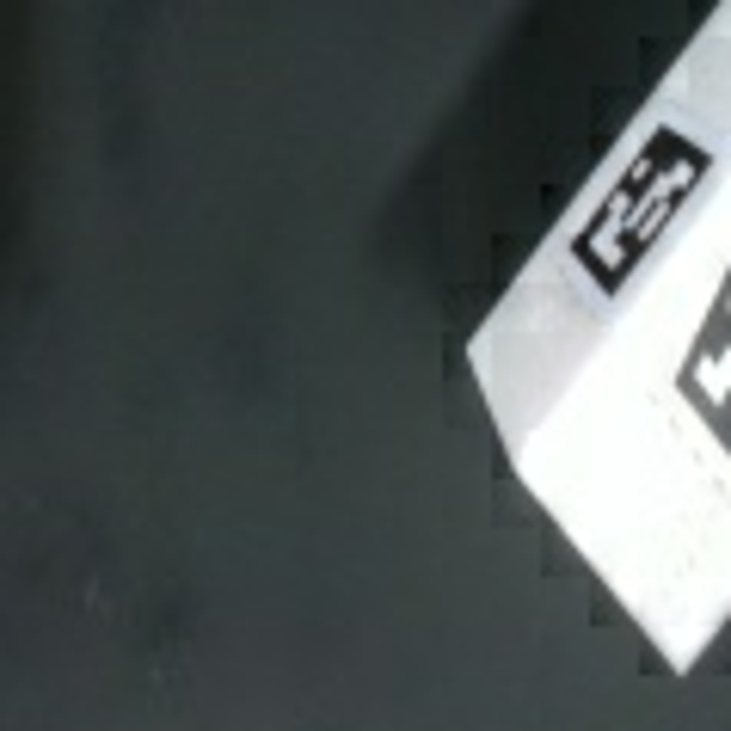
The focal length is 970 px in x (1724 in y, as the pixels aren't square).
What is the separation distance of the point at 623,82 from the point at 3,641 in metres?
0.13

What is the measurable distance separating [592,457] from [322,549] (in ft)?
0.19

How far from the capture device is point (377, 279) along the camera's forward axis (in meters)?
0.18

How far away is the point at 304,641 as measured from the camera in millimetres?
193

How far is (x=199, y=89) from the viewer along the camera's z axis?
172 mm

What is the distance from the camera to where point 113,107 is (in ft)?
0.56

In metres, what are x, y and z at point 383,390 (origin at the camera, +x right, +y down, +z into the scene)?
(0.004, 0.003, 0.186)

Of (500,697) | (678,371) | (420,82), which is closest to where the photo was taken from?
(678,371)

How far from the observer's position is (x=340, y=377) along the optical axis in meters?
0.18

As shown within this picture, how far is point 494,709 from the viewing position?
20.0 centimetres

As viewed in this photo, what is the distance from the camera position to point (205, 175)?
0.575 feet

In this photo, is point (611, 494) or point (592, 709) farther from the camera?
point (592, 709)

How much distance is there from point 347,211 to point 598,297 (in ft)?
0.15

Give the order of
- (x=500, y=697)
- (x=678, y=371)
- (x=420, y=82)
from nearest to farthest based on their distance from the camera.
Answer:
1. (x=678, y=371)
2. (x=420, y=82)
3. (x=500, y=697)

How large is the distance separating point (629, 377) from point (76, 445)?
0.10m

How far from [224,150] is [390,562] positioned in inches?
2.21

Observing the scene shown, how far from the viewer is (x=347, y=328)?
0.601ft

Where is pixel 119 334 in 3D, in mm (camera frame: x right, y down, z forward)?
(-46, -3, 178)

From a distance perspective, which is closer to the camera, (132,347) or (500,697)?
(132,347)

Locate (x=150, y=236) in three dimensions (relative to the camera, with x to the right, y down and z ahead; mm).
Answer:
(-40, -13, 176)

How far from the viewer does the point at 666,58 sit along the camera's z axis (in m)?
0.18

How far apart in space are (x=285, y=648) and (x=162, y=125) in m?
0.06

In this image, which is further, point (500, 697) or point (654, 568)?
point (500, 697)
